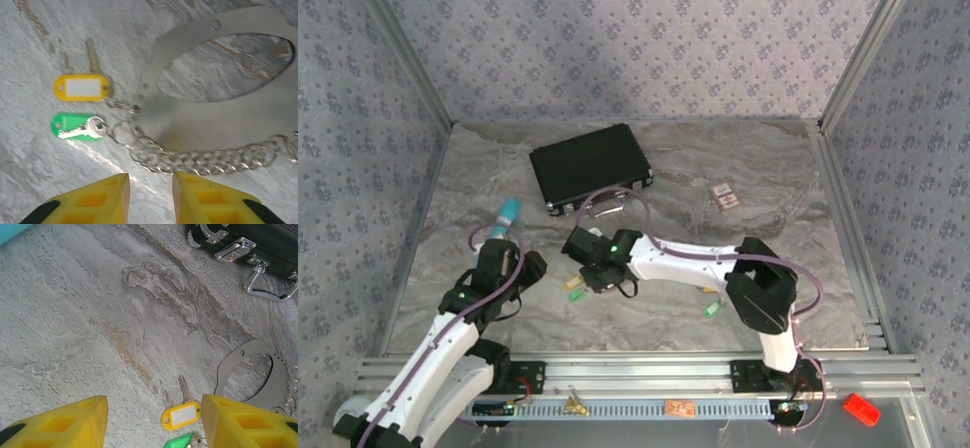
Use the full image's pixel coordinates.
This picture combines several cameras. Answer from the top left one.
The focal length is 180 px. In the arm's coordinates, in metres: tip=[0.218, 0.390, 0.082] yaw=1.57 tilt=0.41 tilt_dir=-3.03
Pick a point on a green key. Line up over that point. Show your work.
Green key: at (75, 126)
Spot straight below the gripper: (154, 150)
Offset right in the image ≈ -0.068 m
Offset up in the image ≈ 0.023 m
Image right, in the arm's axes = (cos(yaw), sin(yaw)) = (cos(1.57), sin(1.57)) = (0.001, 1.000)
Image up, in the arm's axes = (-sin(yaw), cos(yaw)) = (-1.000, 0.001)
Move = offset right · image right + offset up · image up = -0.068 · (0.001, 1.000) + 0.023 · (-1.000, 0.001) = (-0.023, -0.068) m
Goal = tip + move = (0.218, 0.390) + (-0.023, -0.068) = (0.195, 0.322) m
Length of the move = √((-0.023)² + (-0.068)²) = 0.072 m
Lined up before the move (within 0.02 m)? 0.072 ≥ 0.02, so no
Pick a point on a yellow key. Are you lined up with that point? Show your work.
Yellow key: at (81, 87)
Spot straight below the gripper: (154, 150)
Offset right in the image ≈ -0.061 m
Offset up in the image ≈ 0.056 m
Image right, in the arm's axes = (cos(yaw), sin(yaw)) = (cos(1.57), sin(1.57)) = (0.001, 1.000)
Image up, in the arm's axes = (-sin(yaw), cos(yaw)) = (-1.000, 0.001)
Move = offset right · image right + offset up · image up = -0.061 · (0.001, 1.000) + 0.056 · (-1.000, 0.001) = (-0.056, -0.061) m
Goal = tip + move = (0.218, 0.390) + (-0.056, -0.061) = (0.162, 0.329) m
Length of the move = √((-0.056)² + (-0.061)²) = 0.083 m
Lined up (within 0.02 m)? 0.083 ≥ 0.02, so no
